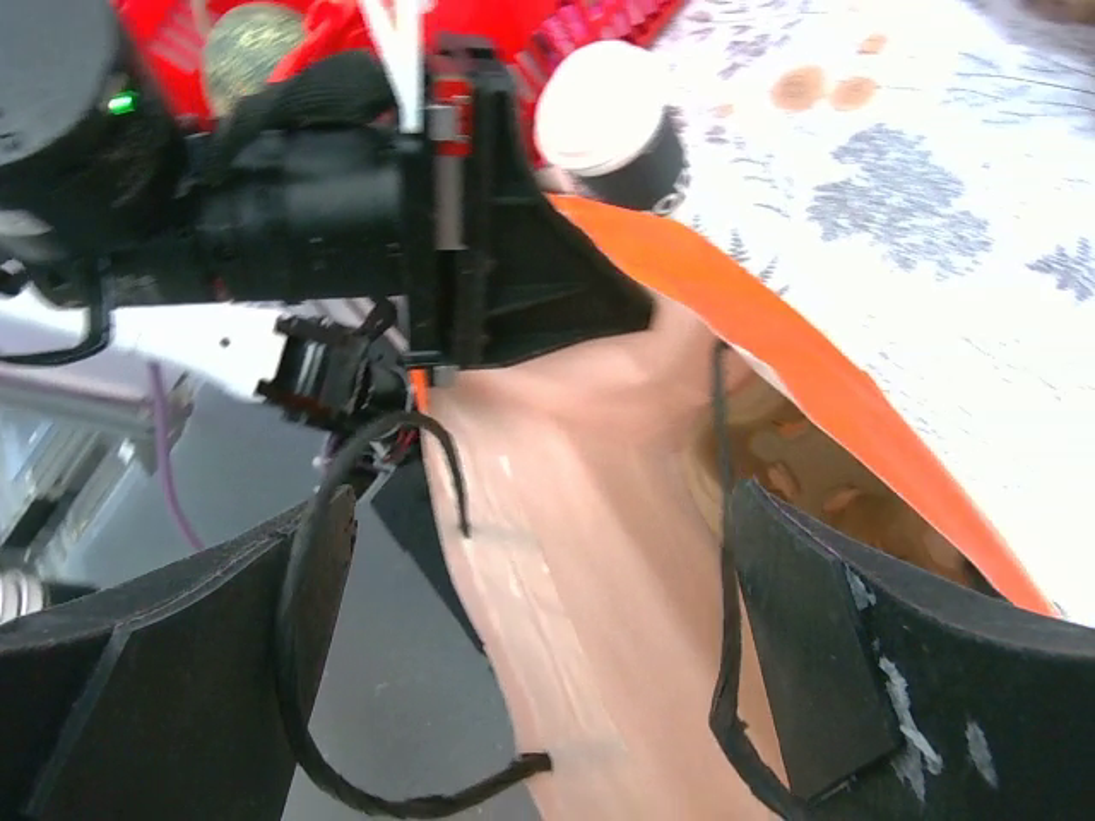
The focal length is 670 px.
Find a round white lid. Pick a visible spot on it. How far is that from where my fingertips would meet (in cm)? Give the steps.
Where the fingertips would meet: at (541, 504), depth ≈ 14.9 cm
Round white lid: at (606, 94), depth ≈ 42.4 cm
Forward = object depth - fingertip depth = 42.4 - 14.9 = 27.5 cm
Right of the fingertips ≈ 3.8 cm
Down from the fingertips ≈ -22.4 cm
Distance = √(forward² + right² + down²) = √(27.5² + 3.8² + (-22.4)²) = 35.7 cm
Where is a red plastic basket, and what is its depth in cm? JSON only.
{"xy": [534, 33], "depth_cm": 48.3}
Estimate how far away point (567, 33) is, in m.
0.499
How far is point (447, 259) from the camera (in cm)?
21.5
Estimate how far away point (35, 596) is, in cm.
66.9
